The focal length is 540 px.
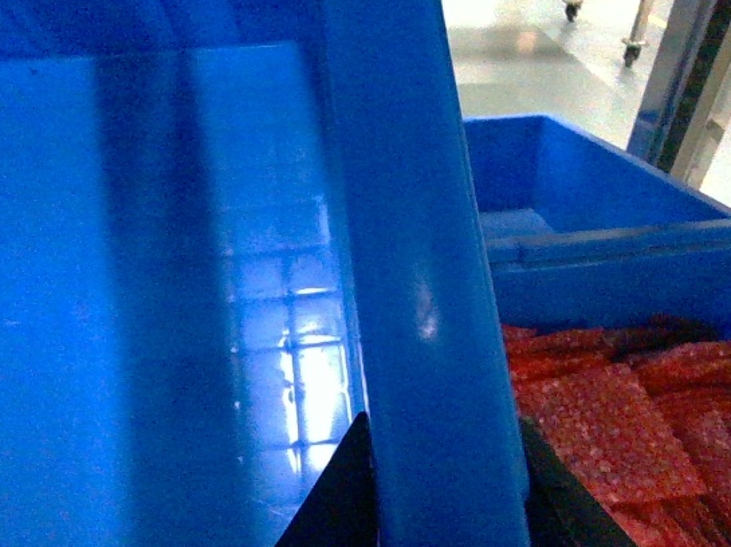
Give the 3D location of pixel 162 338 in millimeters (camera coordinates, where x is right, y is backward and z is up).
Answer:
(-82, -220, -27)

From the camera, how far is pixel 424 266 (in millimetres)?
72

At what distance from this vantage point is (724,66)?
2.030 ft

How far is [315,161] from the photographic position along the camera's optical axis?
0.801ft

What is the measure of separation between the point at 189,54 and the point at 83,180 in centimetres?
7.5

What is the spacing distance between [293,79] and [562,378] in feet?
1.019

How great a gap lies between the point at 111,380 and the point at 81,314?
0.103ft

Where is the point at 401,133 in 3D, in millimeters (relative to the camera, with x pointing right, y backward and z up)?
(5, -77, 20)

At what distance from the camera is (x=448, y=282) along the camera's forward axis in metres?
0.072

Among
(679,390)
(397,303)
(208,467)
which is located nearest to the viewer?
(397,303)

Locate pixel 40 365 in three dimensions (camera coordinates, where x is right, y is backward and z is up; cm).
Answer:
(-13.1, -21.9, -3.7)

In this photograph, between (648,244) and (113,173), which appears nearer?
(113,173)

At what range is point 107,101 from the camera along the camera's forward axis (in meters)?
0.249

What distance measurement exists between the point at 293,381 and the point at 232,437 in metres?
0.031

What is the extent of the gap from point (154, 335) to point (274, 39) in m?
0.144

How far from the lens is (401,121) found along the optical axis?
78 mm

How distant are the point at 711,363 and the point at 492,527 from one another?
409mm

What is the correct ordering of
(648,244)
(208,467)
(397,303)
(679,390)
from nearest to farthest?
1. (397,303)
2. (208,467)
3. (679,390)
4. (648,244)

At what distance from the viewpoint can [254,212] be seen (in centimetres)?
23.4

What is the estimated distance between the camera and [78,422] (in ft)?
0.695

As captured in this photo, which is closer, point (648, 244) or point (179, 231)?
point (179, 231)

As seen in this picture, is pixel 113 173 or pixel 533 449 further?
pixel 113 173

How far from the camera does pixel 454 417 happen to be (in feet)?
0.220
